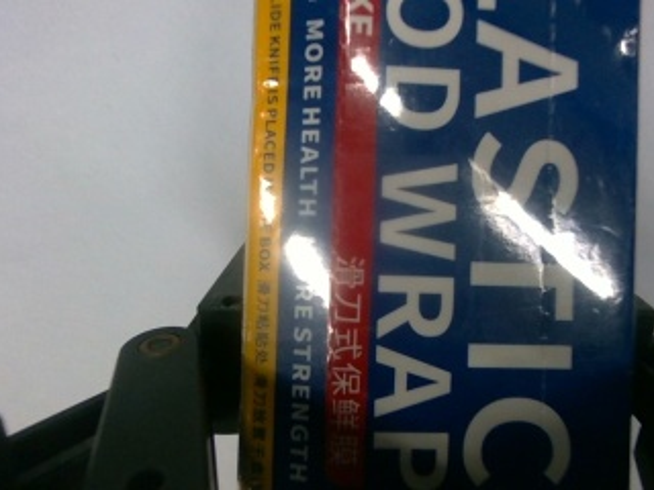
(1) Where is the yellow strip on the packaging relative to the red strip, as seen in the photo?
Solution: The yellow strip is to the left of the red strip, with a blue band between them.
(2) does the box at (458, 203) sit closer to the lens than the surface at (105, 317) does
(yes/no)
Solution: yes
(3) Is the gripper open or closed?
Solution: Open, with its jaws apart around the box
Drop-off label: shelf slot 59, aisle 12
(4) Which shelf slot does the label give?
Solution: Slot 59
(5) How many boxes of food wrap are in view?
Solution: One
